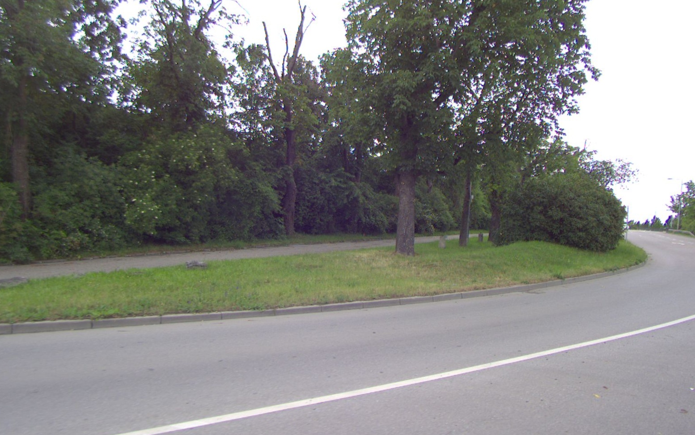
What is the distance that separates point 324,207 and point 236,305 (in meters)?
20.1

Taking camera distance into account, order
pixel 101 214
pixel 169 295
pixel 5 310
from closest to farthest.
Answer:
pixel 5 310 < pixel 169 295 < pixel 101 214

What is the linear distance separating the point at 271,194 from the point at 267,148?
3193 mm

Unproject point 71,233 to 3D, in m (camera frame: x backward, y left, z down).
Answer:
(-13.72, 8.92, 0.50)

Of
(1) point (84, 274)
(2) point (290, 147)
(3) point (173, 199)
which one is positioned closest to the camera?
(1) point (84, 274)

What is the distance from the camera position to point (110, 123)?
19445 millimetres

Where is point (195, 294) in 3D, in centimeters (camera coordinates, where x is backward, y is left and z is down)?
(-823, 290, 141)

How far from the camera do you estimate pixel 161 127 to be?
17.9 meters

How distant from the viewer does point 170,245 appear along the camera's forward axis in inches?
670

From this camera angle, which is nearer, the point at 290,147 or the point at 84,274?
the point at 84,274

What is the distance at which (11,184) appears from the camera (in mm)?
13193

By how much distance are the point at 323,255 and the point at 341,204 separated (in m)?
18.1

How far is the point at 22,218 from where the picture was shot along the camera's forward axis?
1342 centimetres

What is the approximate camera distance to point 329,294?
9.16 m

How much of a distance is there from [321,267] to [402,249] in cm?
582

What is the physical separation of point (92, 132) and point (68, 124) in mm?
1179

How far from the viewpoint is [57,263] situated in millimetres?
11848

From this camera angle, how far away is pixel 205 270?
10406 mm

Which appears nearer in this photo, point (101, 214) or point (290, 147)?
point (101, 214)

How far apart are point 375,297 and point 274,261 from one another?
13.2ft

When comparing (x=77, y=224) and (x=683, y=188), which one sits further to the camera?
(x=683, y=188)

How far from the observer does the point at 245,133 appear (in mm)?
23493

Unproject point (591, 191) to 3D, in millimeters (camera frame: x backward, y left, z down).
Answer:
(-23231, -12364, -1256)
